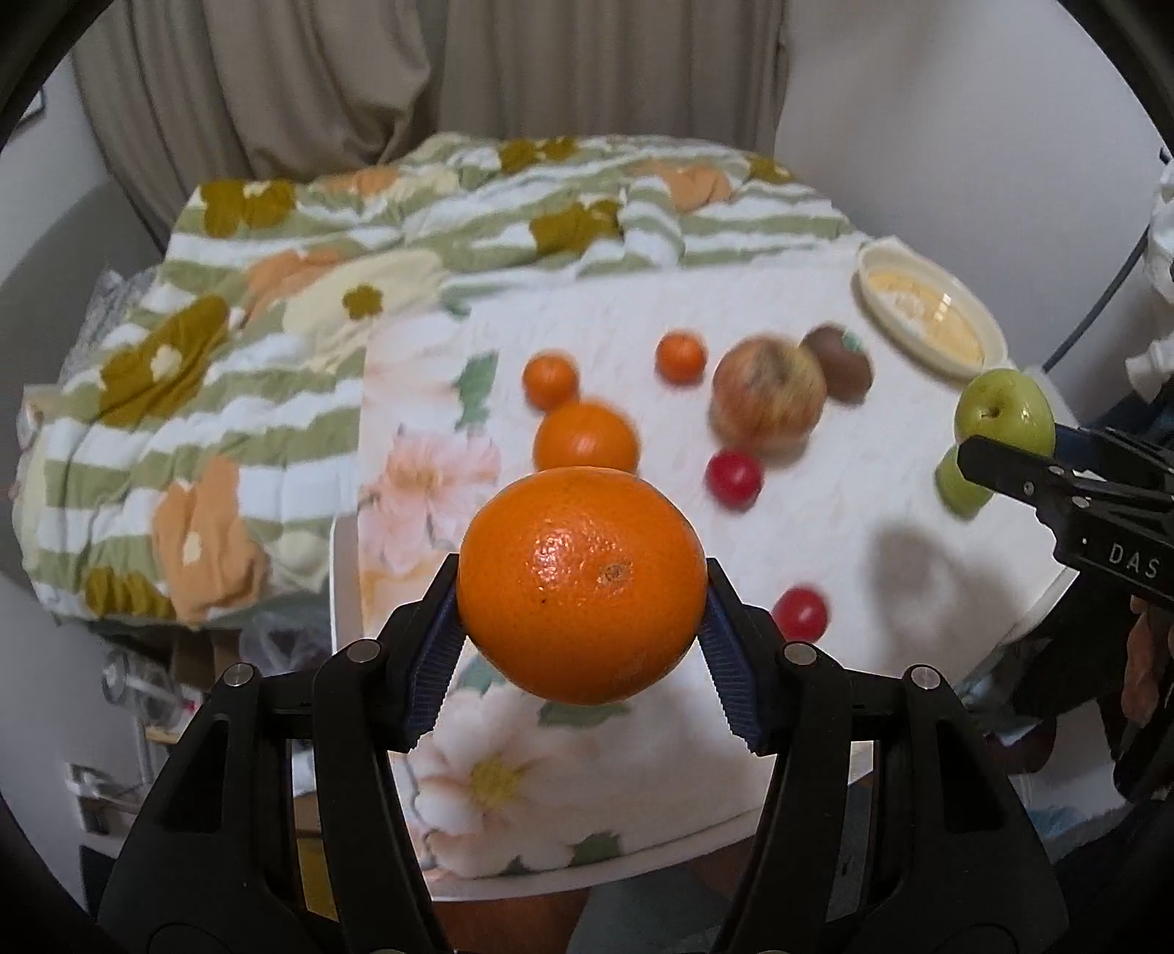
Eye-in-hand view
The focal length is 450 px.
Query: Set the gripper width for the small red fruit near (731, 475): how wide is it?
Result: Approximately 3.5 cm.
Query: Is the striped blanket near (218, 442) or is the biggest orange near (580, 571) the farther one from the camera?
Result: The striped blanket.
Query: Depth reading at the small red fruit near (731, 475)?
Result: Approximately 24.7 cm.
